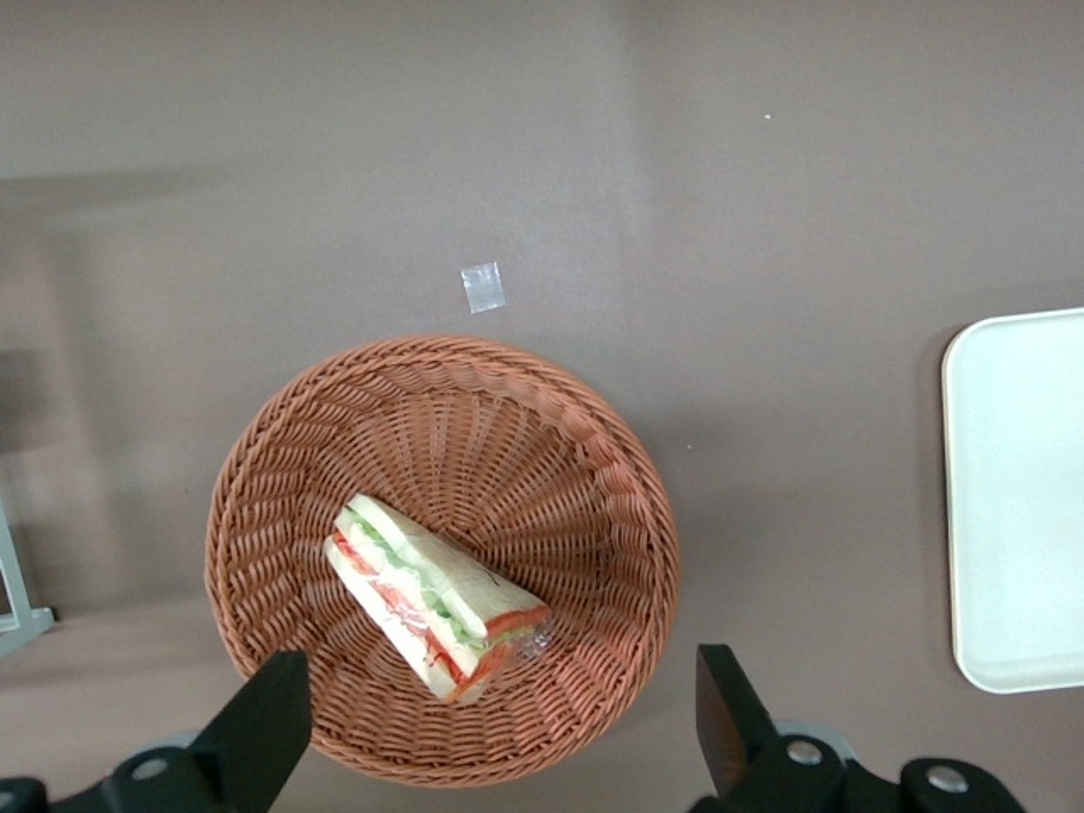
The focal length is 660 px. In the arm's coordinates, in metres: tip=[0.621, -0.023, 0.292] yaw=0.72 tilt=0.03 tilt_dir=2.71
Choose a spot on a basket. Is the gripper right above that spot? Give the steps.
Basket: at (288, 510)
Where the gripper would land: (532, 437)
Offset right in the picture ≈ -0.167 m
Offset up in the picture ≈ -0.048 m
Picture right, in the arm's axes = (cos(yaw), sin(yaw)) = (cos(0.72), sin(0.72)) = (0.752, 0.659)
Picture up, in the arm's axes = (-sin(yaw), cos(yaw)) = (-0.659, 0.752)
Move = offset right × picture right + offset up × picture up = -0.167 × (0.752, 0.659) + (-0.048) × (-0.659, 0.752) = (-0.094, -0.146) m
Target = tip + move = (0.621, -0.023) + (-0.094, -0.146) = (0.527, -0.169) m
Distance to move = √((-0.094)² + (-0.146)²) = 0.174 m
Lined up (within 0.02 m)? 0.174 ≥ 0.02, so no
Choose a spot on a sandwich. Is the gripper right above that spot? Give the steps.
Sandwich: at (434, 597)
Where the gripper would land: (532, 437)
Offset right in the picture ≈ -0.053 m
Offset up in the picture ≈ -0.074 m
Picture right, in the arm's axes = (cos(yaw), sin(yaw)) = (cos(0.72), sin(0.72)) = (0.752, 0.659)
Picture up, in the arm's axes = (-sin(yaw), cos(yaw)) = (-0.659, 0.752)
Move = offset right × picture right + offset up × picture up = -0.053 × (0.752, 0.659) + (-0.074) × (-0.659, 0.752) = (0.009, -0.091) m
Target = tip + move = (0.621, -0.023) + (0.009, -0.091) = (0.630, -0.114) m
Distance to move = √(0.009² + (-0.091)²) = 0.091 m
Lined up (within 0.02 m)? 0.091 ≥ 0.02, so no
